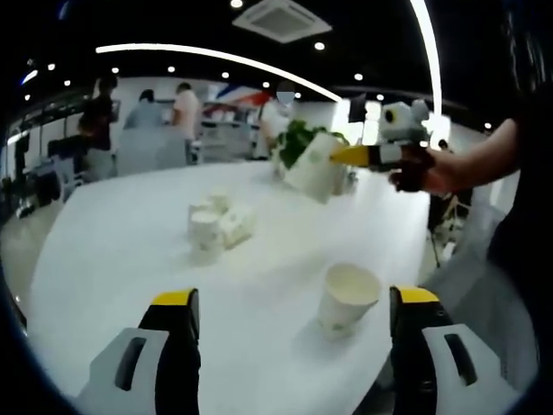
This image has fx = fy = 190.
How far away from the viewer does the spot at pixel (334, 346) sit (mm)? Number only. 197
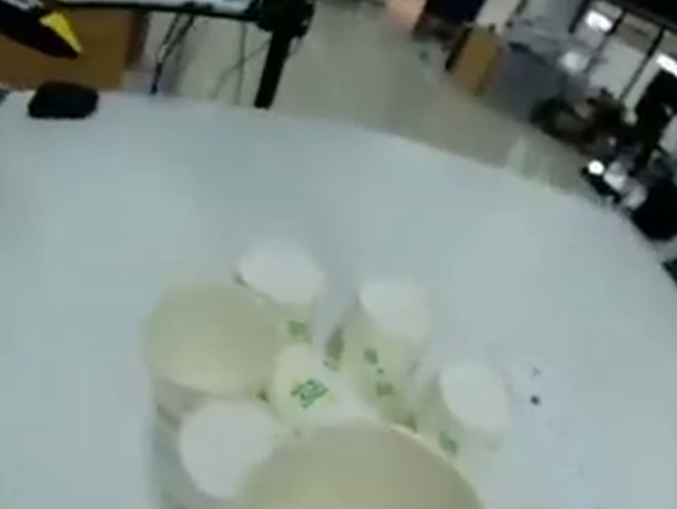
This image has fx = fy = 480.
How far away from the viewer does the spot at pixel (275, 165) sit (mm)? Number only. 577
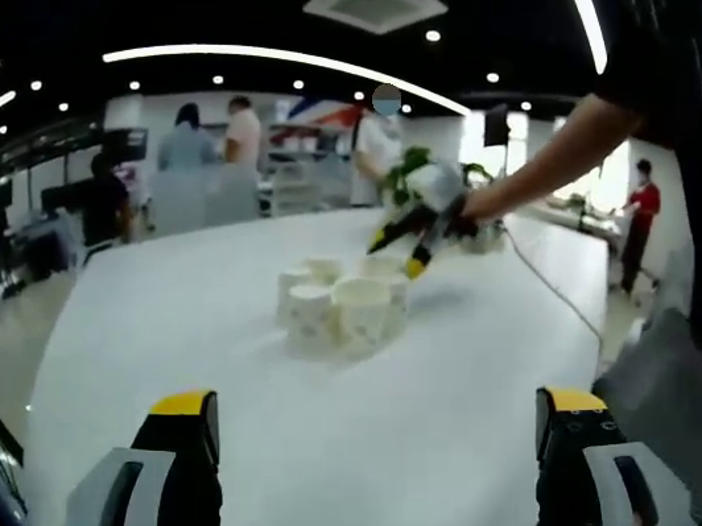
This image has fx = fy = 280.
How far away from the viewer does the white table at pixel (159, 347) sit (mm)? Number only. 343
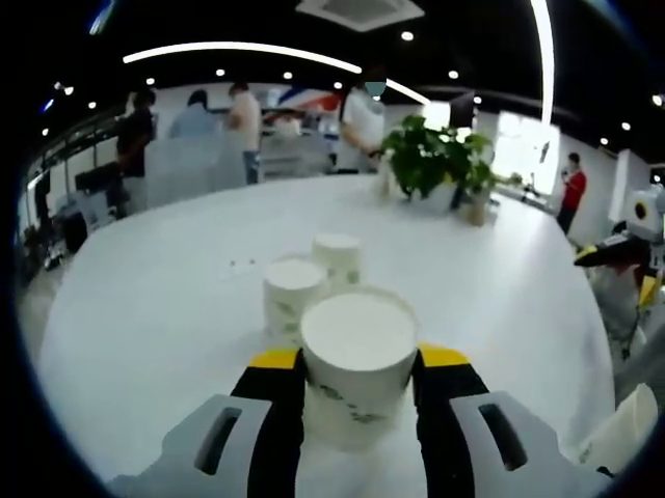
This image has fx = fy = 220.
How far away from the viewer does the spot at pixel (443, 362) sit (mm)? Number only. 80
